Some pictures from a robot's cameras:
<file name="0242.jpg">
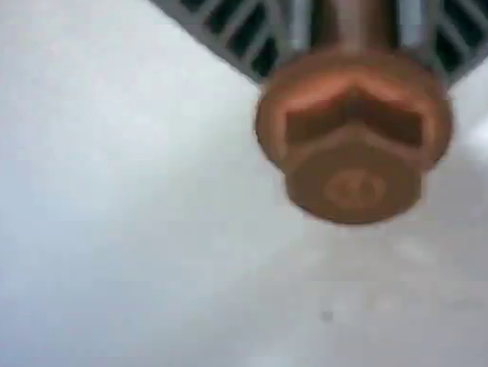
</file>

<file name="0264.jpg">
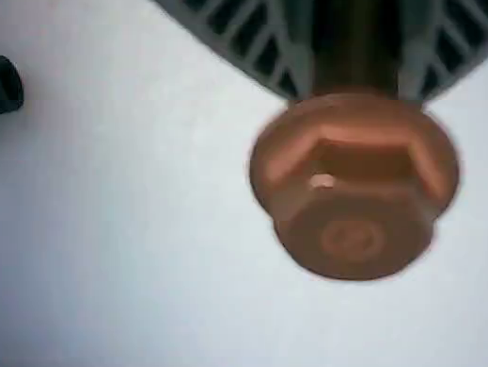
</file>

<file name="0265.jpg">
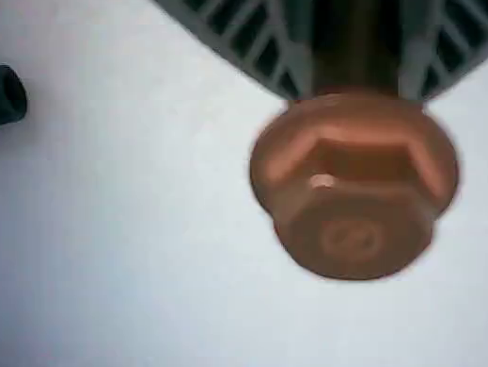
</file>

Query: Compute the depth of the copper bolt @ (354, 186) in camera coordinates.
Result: approximately 5.8 cm
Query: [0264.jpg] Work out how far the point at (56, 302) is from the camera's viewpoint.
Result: approximately 27.7 cm
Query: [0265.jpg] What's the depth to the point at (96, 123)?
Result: approximately 27.5 cm
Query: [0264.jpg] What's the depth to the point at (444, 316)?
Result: approximately 29.8 cm
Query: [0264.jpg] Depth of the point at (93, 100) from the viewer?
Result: approximately 27.4 cm
